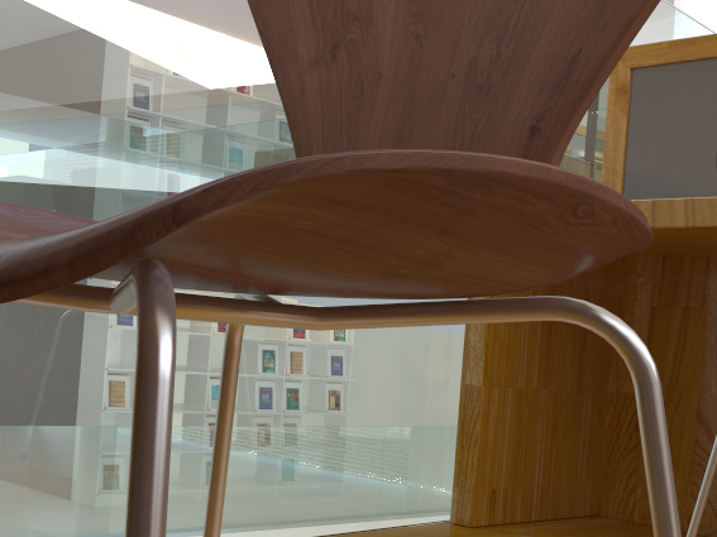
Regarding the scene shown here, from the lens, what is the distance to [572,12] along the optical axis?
0.60 metres

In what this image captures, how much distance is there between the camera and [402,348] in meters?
2.02

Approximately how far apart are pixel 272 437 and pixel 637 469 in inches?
38.0

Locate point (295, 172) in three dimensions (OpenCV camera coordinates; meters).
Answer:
(-0.02, -0.03, 0.34)

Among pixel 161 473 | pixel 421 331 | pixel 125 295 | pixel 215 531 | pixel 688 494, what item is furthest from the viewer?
pixel 688 494

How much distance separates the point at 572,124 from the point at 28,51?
3.19 feet

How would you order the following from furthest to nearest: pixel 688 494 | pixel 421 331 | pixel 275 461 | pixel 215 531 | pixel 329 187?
pixel 688 494 → pixel 421 331 → pixel 275 461 → pixel 215 531 → pixel 329 187

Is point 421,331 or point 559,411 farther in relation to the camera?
point 559,411

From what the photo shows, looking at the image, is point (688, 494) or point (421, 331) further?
point (688, 494)

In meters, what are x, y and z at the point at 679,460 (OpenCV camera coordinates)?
(0.65, 0.39, 2.33)

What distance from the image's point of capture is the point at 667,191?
8.07ft

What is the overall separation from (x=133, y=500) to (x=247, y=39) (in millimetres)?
9309

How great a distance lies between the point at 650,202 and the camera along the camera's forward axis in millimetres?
1928

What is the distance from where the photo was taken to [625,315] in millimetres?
2442

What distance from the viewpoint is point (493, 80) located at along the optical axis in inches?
24.6

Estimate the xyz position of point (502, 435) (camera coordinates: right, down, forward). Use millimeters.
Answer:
(274, 321, 2170)

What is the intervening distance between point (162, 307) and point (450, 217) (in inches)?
4.5

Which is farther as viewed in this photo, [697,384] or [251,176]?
[697,384]

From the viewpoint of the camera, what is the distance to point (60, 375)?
1.43 metres

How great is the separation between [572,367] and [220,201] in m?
2.08

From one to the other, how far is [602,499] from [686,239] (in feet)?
2.18

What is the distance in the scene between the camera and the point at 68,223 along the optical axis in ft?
2.25

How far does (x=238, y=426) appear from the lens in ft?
5.55
